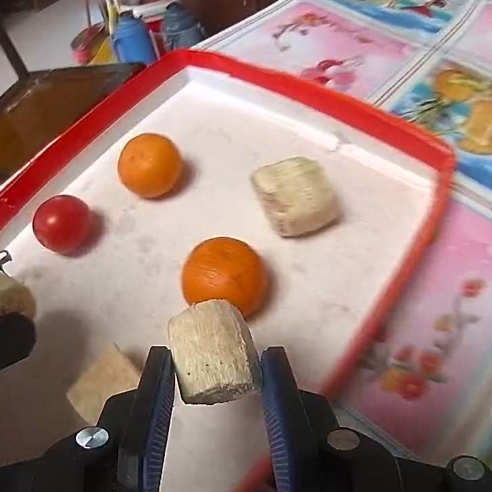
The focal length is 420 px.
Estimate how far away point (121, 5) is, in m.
1.658
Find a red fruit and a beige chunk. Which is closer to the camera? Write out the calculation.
Red fruit: pixel (61, 220), depth ≈ 20.4 cm
Beige chunk: pixel (217, 368), depth ≈ 10.8 cm
Depths: 10.8 < 20.4
Closer to the camera: beige chunk
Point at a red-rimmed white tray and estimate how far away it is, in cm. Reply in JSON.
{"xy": [236, 118], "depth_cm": 25.7}
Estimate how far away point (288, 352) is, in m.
0.169
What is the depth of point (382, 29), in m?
0.308
